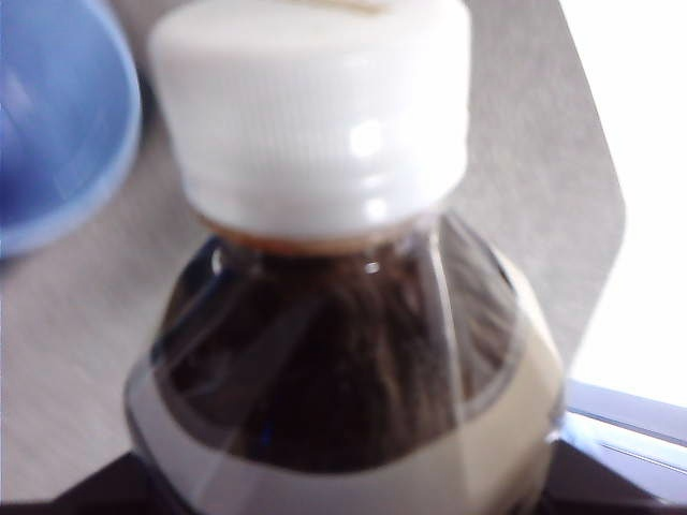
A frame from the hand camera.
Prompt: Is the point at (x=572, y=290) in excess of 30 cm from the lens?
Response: yes

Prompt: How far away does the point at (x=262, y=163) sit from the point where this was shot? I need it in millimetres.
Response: Approximately 256 mm.

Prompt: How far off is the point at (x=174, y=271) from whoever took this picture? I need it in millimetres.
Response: Close to 258 mm.

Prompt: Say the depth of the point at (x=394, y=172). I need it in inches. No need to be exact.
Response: Approximately 14 in.

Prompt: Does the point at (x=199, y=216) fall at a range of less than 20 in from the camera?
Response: yes

